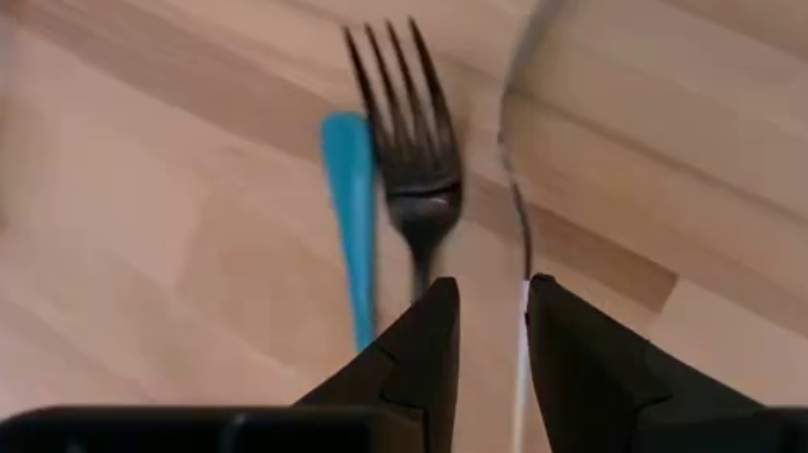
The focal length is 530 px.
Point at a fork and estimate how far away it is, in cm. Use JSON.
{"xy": [413, 137], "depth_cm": 15.8}
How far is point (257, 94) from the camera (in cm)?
17.3
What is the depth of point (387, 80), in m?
0.158
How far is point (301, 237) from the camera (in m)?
0.174
